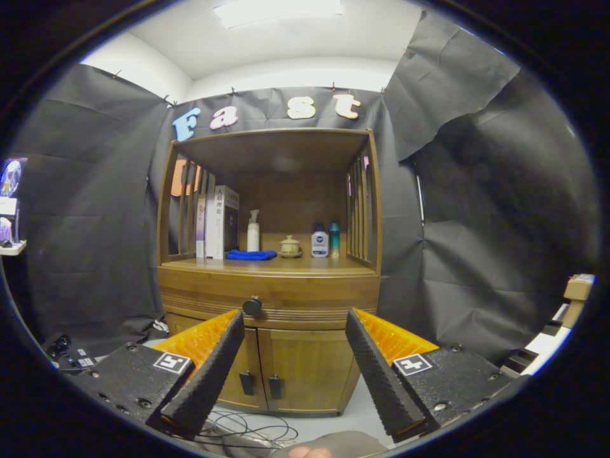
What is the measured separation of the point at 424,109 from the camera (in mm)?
665

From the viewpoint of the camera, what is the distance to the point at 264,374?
0.397 meters

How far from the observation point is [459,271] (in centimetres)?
65.5

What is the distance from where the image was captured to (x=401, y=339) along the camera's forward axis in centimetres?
9.0

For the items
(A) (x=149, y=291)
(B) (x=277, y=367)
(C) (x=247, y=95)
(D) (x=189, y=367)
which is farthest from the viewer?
(C) (x=247, y=95)

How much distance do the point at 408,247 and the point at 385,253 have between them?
0.128m

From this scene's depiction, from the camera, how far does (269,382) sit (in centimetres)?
38.4

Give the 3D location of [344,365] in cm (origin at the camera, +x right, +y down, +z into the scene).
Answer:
(10.3, 39.4, 39.7)

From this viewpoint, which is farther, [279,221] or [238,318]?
[279,221]

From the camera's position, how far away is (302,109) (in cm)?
118.8

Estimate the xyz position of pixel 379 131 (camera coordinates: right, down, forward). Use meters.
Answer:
(0.473, -0.700, 1.089)

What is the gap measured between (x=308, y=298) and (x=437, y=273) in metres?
0.707

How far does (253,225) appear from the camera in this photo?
73.9cm

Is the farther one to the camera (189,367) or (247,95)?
(247,95)

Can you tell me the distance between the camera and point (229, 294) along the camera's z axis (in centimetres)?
41.3

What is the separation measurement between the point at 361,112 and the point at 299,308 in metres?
1.390

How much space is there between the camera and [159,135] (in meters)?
1.093

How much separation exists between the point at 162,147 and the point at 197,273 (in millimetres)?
1301

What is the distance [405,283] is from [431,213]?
0.429m

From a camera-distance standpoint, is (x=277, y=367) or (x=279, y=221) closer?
(x=277, y=367)

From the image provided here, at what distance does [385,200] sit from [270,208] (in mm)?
611

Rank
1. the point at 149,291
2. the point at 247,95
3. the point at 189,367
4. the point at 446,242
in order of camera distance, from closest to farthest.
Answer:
the point at 189,367, the point at 446,242, the point at 149,291, the point at 247,95

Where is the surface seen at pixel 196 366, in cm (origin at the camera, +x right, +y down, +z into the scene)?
(-4.9, 7.2, 6.1)
